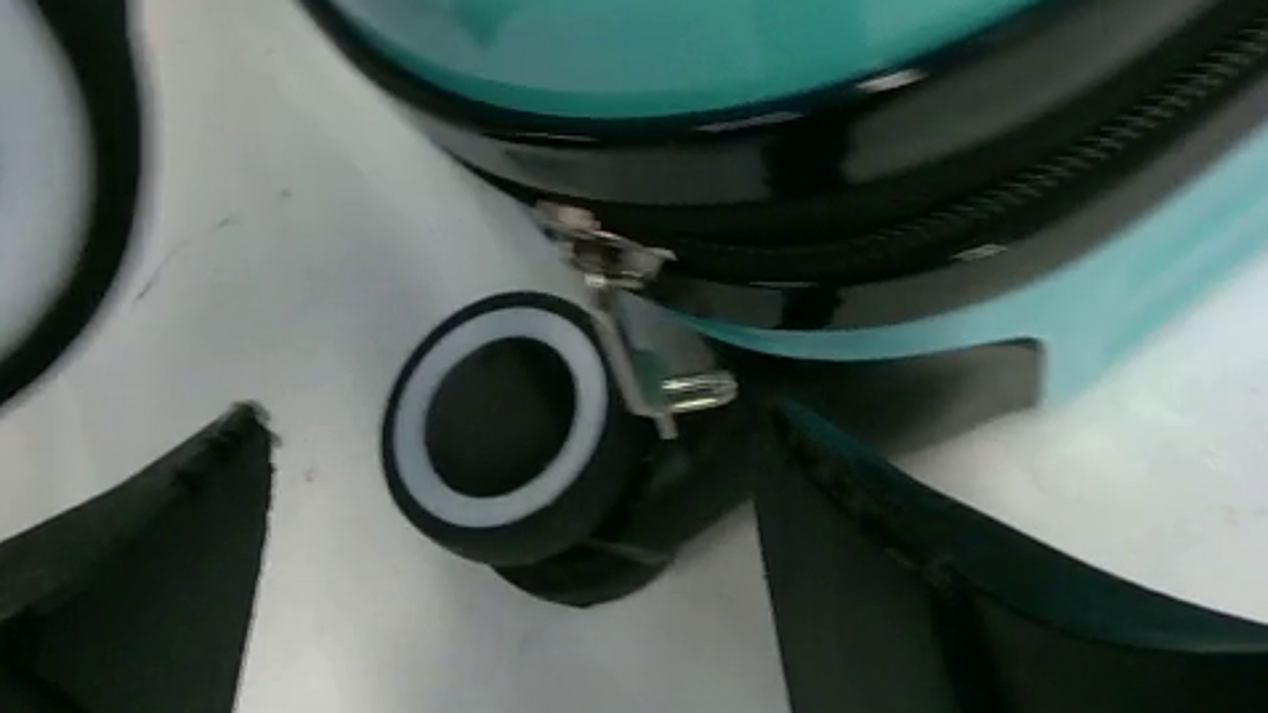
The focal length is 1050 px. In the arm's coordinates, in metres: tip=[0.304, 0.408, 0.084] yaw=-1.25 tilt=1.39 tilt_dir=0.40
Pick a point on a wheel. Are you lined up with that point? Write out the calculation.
Wheel: pixel (514, 448)
Where the gripper would land if lowered straight down: (636, 541)
Offset right in the image ≈ -0.018 m
Offset up in the image ≈ 0.015 m
Image right, in the arm's axes = (cos(yaw), sin(yaw)) = (cos(-1.25), sin(-1.25)) = (0.315, -0.949)
Image up, in the arm's axes = (-sin(yaw), cos(yaw)) = (0.949, 0.315)
Move = offset right × image right + offset up × image up = -0.018 × (0.315, -0.949) + 0.015 × (0.949, 0.315) = (0.009, 0.022) m
New position = tip + move = (0.304, 0.408) + (0.009, 0.022) = (0.313, 0.430) m
Distance to move = √(0.009² + 0.022²) = 0.024 m
Lined up (within 0.02 m)? 0.024 ≥ 0.02, so no
